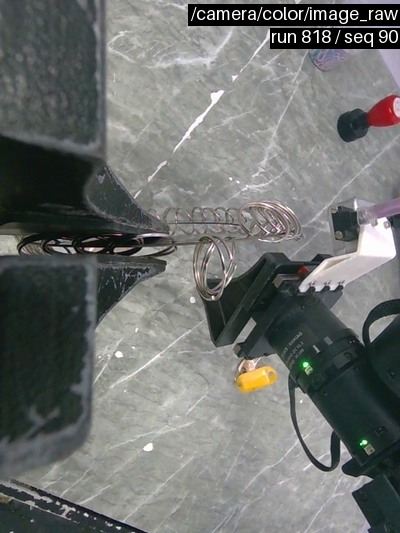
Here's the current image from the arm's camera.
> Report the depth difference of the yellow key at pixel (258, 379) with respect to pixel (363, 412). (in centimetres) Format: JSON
{"result_cm": 17}
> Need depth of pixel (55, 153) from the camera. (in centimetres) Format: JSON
{"result_cm": 4}
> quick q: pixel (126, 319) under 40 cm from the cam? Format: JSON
{"result": true}
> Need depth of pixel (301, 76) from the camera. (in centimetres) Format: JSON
{"result_cm": 42}
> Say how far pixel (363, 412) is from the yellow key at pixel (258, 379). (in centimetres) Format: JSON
{"result_cm": 18}
